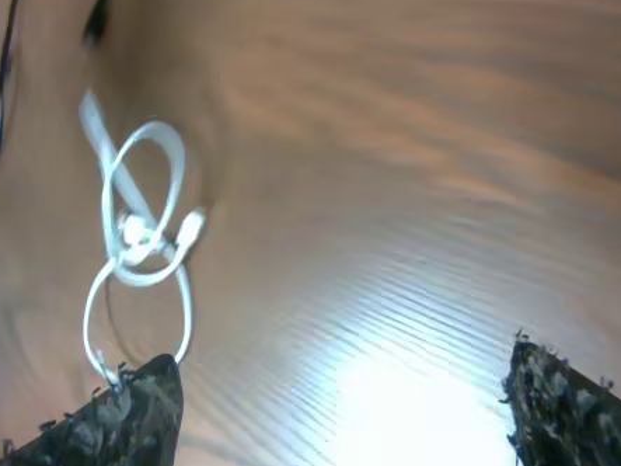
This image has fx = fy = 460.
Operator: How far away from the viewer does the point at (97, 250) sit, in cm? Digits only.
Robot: 33.9
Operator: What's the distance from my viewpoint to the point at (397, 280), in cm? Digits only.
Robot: 21.1
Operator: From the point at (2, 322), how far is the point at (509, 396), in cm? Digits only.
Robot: 42.7
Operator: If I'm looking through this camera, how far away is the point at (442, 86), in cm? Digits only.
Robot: 20.0
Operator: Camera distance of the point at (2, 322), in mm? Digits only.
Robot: 417
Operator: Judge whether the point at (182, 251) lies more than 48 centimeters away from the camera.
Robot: No
